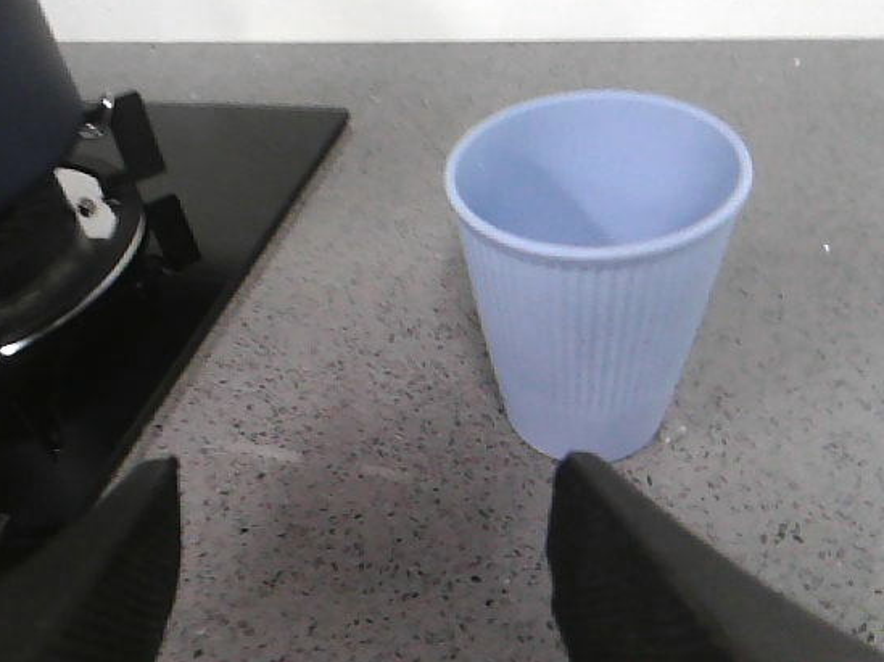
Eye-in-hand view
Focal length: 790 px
> quick check: the pale blue ribbed cup near 596,198 left or right of the tool tip
Reply in plain English.
It's right for the pale blue ribbed cup near 596,198.
> Forward gap along the gripper's axis between gripper tips and the pale blue ribbed cup near 596,198? Reply in plain English.
Roughly 16.4 cm.
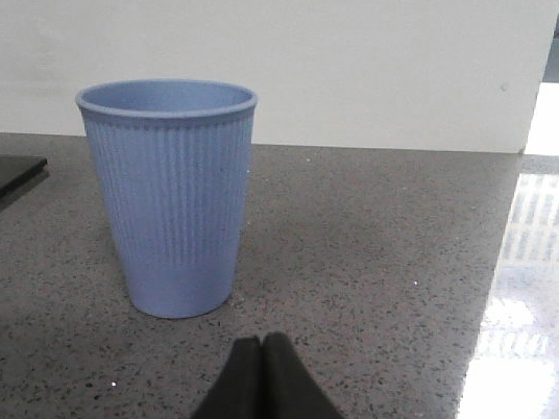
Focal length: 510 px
> quick check: the pale blue ribbed cup near 169,139 left or right of the tool tip
Reply in plain English.
It's left for the pale blue ribbed cup near 169,139.
> Forward gap along the gripper's axis between gripper tips and the pale blue ribbed cup near 169,139? Reply in plain English.
Roughly 11.2 cm.
